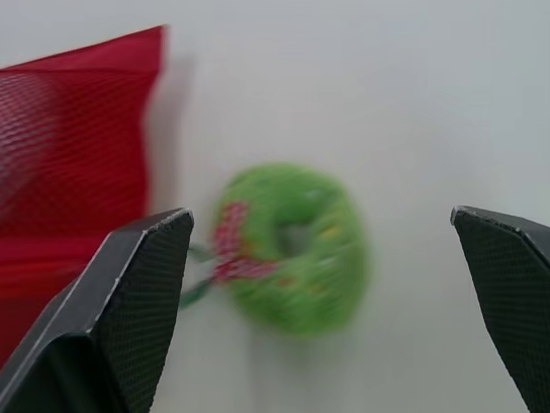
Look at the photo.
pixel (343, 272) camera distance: 0.131 m
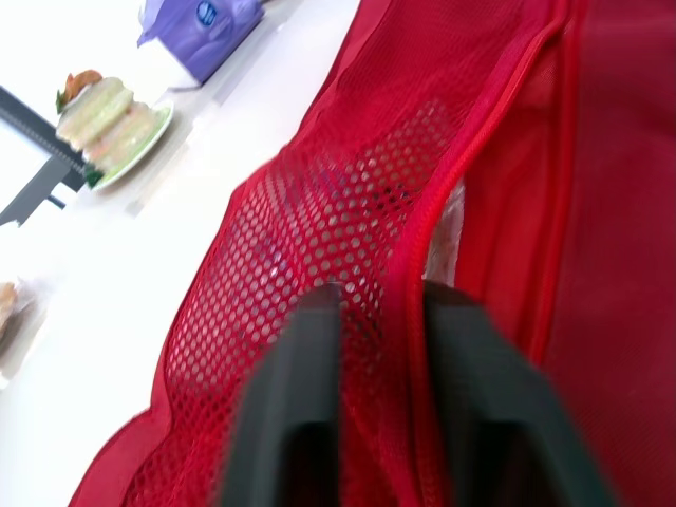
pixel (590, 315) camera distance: 0.099 m
